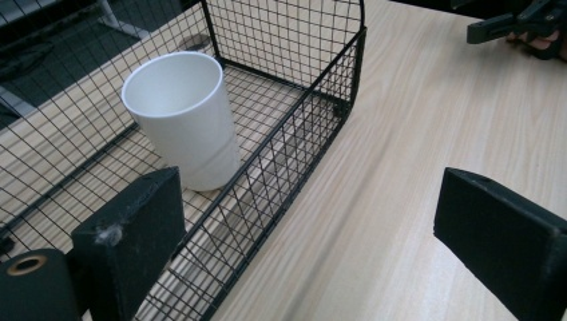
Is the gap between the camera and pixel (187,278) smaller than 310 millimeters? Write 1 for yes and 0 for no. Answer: 1
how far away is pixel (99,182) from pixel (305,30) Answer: 353 millimeters.
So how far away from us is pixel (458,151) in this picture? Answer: 291 millimeters.
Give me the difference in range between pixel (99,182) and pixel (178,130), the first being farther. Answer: 97 millimeters.
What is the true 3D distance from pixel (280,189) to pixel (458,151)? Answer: 184 millimeters.
